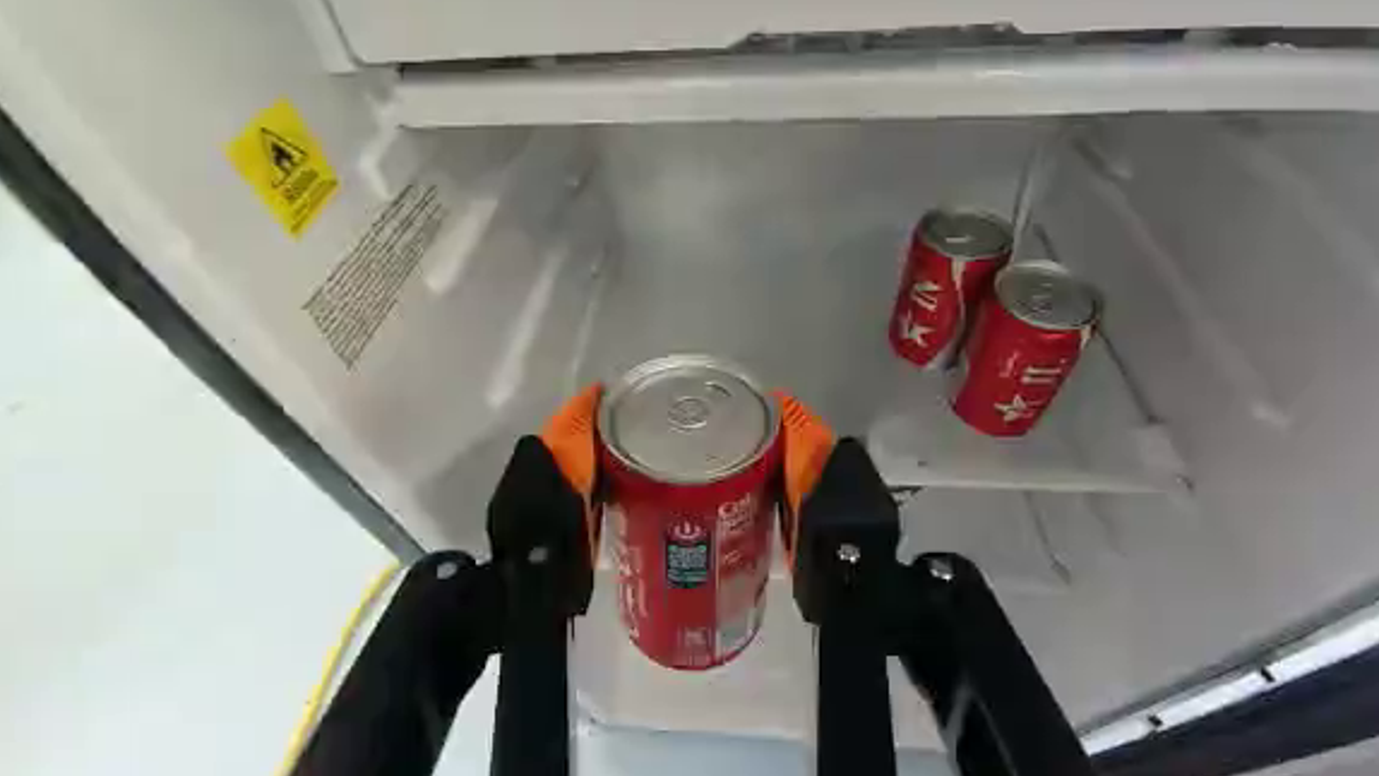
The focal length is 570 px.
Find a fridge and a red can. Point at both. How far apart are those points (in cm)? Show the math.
Fridge: pixel (462, 73), depth ≈ 19.7 cm
Red can: pixel (959, 246), depth ≈ 34.0 cm
Gap across the image ≈ 24.1 cm
Depth gap = 34.0 − 19.7 = 14.3 cm
Distance = √(gap across the image² + depth gap²) = √(24.1² + 14.3²) = 28.0 cm
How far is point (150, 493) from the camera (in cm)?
84.8
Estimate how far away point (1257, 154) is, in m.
0.277
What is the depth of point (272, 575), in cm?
75.4
